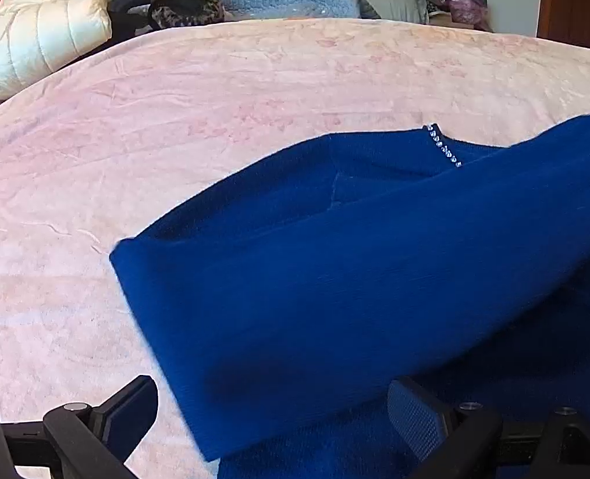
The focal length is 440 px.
Ranking the spot at pixel (15, 373) and the spot at pixel (182, 162) by distance from the camera, which comes out farther?
A: the spot at pixel (182, 162) B: the spot at pixel (15, 373)
A
Find the depth of the spot at pixel (562, 120).
A: 375mm B: 163mm C: 247mm
A
From where this photo was taken, how far away is the spot at pixel (396, 53)?
A: 261mm B: 512mm
B
What is the true 3D distance from the spot at pixel (182, 162) to the spot at pixel (58, 57)?
A: 479mm B: 227mm
A
Any idea how far the spot at pixel (119, 410) is from the spot at pixel (396, 53)?
A: 531mm B: 135mm C: 267mm
A
Does the spot at pixel (58, 57) or the spot at pixel (119, 410) sit farther from the camera?
A: the spot at pixel (58, 57) B: the spot at pixel (119, 410)
A
At what distance from the camera does the spot at pixel (294, 416) appear?
A: 162mm B: 75mm
A
